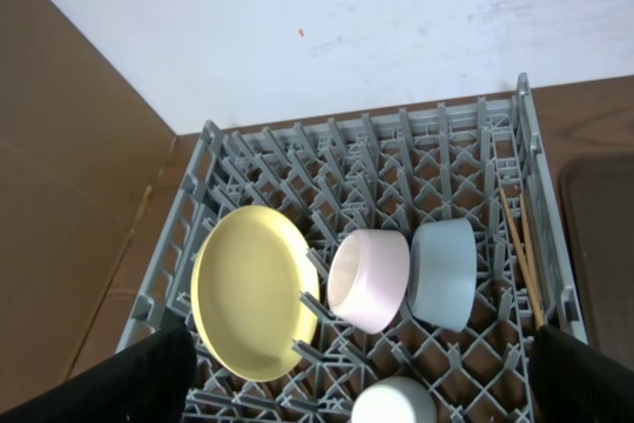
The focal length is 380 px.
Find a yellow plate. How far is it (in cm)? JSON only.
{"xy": [255, 270], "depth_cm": 42.6}
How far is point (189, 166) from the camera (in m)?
0.572
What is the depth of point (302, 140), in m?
0.624
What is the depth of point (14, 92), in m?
0.513
